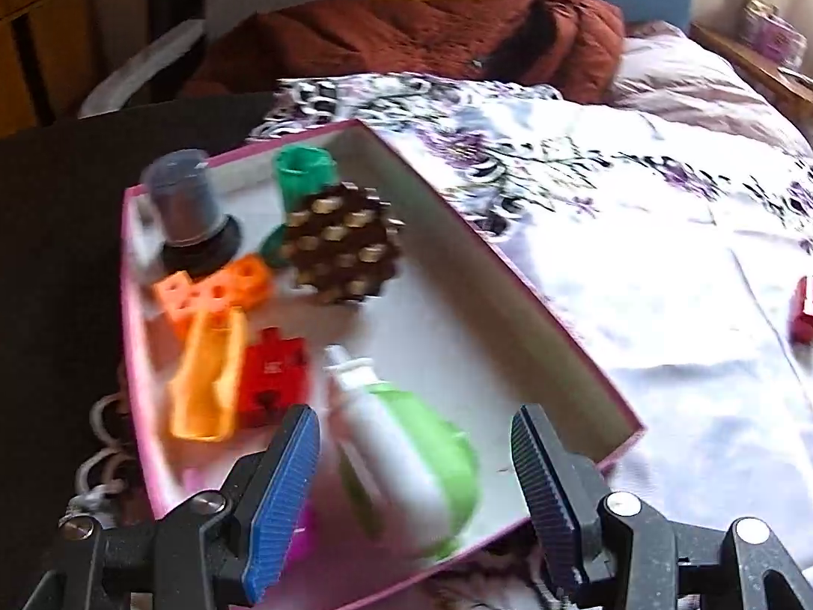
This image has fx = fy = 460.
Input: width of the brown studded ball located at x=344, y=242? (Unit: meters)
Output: 0.059
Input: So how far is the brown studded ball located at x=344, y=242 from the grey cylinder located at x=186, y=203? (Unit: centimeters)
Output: 9.9
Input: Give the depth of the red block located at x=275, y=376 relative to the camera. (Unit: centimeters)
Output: 19.7
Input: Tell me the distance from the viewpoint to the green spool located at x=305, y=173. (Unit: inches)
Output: 9.4
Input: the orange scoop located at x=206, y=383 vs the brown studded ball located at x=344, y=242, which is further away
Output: brown studded ball
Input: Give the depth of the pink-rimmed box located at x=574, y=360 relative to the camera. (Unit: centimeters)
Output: 19.9
